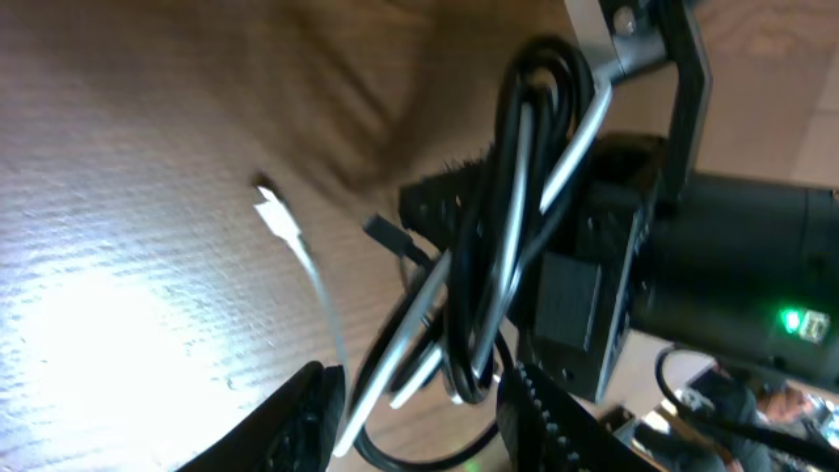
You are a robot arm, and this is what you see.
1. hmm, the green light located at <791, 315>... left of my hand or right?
right
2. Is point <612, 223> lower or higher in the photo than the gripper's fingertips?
higher
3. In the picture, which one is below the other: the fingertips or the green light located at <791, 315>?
the fingertips
